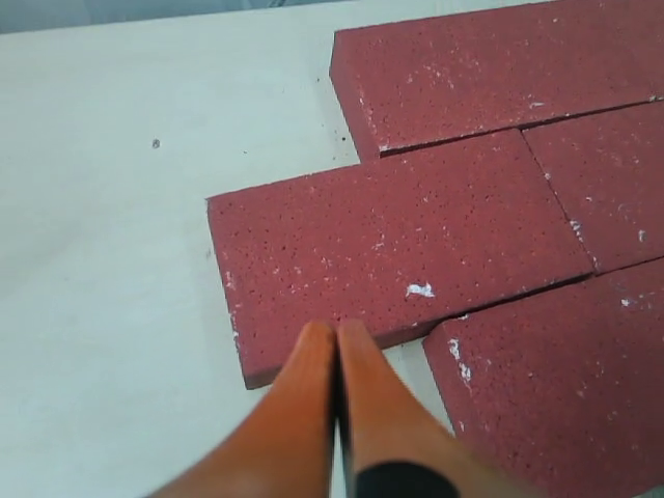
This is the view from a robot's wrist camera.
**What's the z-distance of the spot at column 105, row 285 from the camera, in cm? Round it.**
About 35cm.

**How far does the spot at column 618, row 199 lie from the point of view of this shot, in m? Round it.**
Its depth is about 0.37m.

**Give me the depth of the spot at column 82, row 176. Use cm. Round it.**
It's roughly 39cm from the lens.

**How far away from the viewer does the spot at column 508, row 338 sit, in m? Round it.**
Estimated at 0.31m.

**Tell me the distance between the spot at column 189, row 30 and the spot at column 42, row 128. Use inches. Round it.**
I'd say 6in.

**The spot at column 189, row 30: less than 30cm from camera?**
No.

